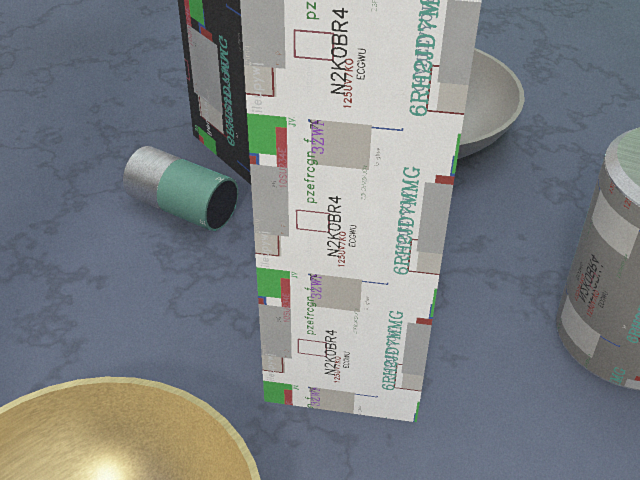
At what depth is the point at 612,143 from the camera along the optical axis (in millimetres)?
350

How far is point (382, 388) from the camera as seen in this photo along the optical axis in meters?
0.35

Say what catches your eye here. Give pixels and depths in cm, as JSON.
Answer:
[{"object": "battery", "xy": [181, 187], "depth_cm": 45.0}]

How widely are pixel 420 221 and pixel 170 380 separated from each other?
0.538 ft

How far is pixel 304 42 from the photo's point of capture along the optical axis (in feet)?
0.81

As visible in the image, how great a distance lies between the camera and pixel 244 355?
39.5 cm

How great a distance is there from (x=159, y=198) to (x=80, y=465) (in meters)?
0.17

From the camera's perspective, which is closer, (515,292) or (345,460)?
(345,460)

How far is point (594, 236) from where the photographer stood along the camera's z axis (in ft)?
1.16

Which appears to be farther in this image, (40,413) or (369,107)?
(40,413)

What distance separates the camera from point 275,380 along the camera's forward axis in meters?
0.36

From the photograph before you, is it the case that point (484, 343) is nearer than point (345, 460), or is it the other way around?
point (345, 460)

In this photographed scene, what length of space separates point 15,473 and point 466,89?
0.23m

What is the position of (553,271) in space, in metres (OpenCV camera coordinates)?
(0.131, 0.018, 0.443)

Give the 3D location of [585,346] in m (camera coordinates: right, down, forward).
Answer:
(0.128, 0.051, 0.379)

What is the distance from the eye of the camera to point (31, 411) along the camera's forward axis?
32.2 centimetres

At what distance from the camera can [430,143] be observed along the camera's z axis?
0.865 feet
